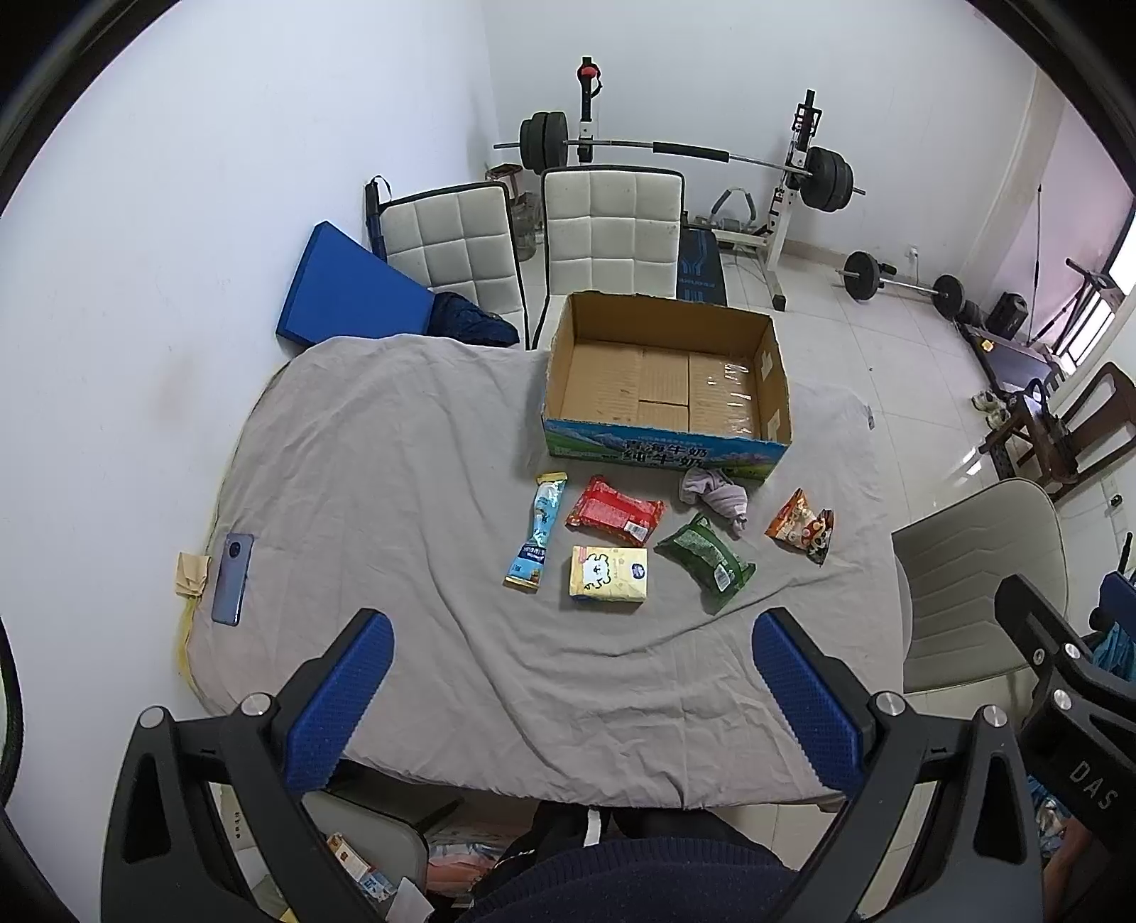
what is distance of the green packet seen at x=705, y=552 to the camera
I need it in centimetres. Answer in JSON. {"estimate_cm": 45.0}
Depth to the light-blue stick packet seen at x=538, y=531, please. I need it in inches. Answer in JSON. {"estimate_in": 18.4}
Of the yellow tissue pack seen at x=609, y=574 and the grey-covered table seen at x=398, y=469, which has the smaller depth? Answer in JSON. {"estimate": "yellow tissue pack"}
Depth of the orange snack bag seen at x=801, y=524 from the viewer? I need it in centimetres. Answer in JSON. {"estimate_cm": 46.5}
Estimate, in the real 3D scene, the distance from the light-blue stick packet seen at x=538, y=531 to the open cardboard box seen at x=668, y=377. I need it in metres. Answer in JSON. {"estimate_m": 0.283}
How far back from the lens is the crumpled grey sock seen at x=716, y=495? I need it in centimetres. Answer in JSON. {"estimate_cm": 47.5}
